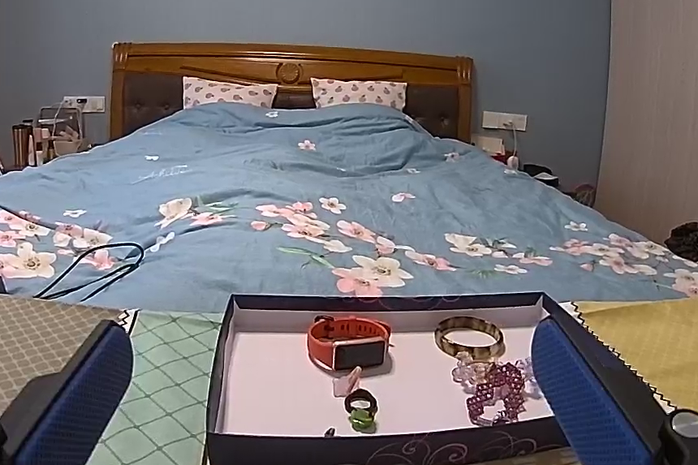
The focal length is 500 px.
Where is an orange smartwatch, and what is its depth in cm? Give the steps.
Location: (349, 344)
Edges: (307, 345), (388, 345)
Size in pixels = 388 - 307 = 81 px
Real size ~ 6.3 cm
Distance = focal length * real size / size in pixels = 500 * 6.3 / 81 = 38.9 cm
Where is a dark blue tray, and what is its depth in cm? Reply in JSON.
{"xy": [382, 452], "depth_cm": 25.5}
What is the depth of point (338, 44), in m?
2.459
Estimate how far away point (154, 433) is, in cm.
27.4
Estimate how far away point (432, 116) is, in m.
2.397
